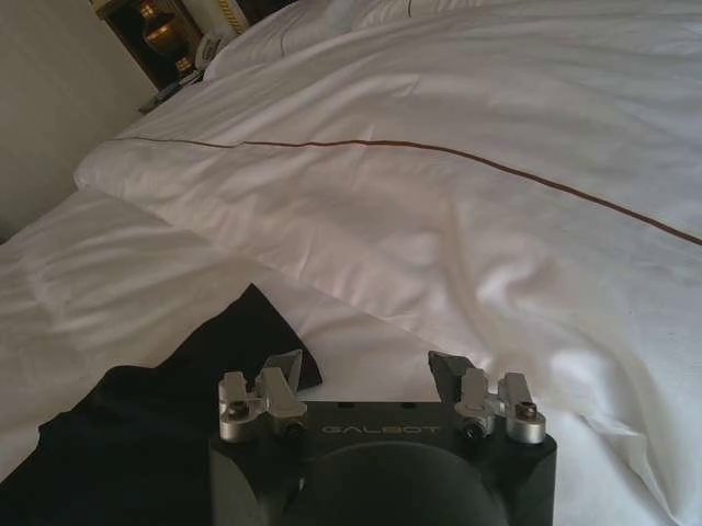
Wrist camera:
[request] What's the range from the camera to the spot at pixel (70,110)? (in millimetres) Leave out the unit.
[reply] 3061
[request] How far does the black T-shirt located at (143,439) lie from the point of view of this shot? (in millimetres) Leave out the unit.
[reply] 414
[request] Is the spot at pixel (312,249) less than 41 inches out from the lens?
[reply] Yes.
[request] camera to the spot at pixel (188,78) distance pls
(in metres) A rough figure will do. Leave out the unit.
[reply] 2.18
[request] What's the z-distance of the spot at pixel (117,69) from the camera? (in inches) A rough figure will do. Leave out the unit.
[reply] 126
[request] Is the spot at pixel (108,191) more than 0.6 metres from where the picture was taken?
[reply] Yes.
